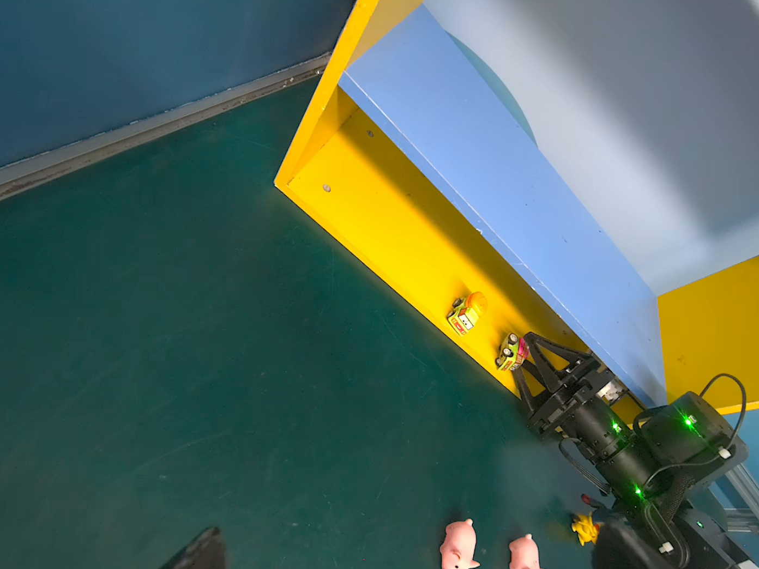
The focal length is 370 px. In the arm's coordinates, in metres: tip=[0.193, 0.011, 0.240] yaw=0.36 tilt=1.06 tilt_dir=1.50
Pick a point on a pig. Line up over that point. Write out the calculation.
Pig: pixel (459, 542)
Where the gripper would land: (219, 519)
Error right in the image ≈ 0.209 m
Error up in the image ≈ -0.021 m
Image right, in the arm's axes = (cos(yaw), sin(yaw)) = (cos(0.36), sin(0.36)) = (0.936, 0.352)
Image up, in the arm's axes = (-sin(yaw), cos(yaw)) = (-0.352, 0.936)
Move = error right × image right + error up × image up = 0.209 × (0.936, 0.352) + (-0.021) × (-0.352, 0.936) = (0.203, 0.054) m
New position = tip + move = (0.193, 0.011) + (0.203, 0.054) = (0.396, 0.065) m
Length of the move = √(0.203² + 0.054²) = 0.210 m
Lined up already (within 0.02 m)? 0.210 ≥ 0.02, so no
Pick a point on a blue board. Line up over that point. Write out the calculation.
Blue board: pixel (413, 83)
Where the gripper would land: (219, 519)
Error right in the image ≈ 0.063 m
Error up in the image ≈ 0.328 m
Image right, in the arm's axes = (cos(yaw), sin(yaw)) = (cos(0.36), sin(0.36)) = (0.936, 0.352)
Image up, in the arm's axes = (-sin(yaw), cos(yaw)) = (-0.352, 0.936)
Move = error right × image right + error up × image up = 0.063 × (0.936, 0.352) + 0.328 × (-0.352, 0.936) = (-0.056, 0.329) m
New position = tip + move = (0.193, 0.011) + (-0.056, 0.329) = (0.137, 0.340) m
Length of the move = √((-0.056)² + 0.329²) = 0.334 m
Lined up already (within 0.02 m)? 0.334 ≥ 0.02, so no
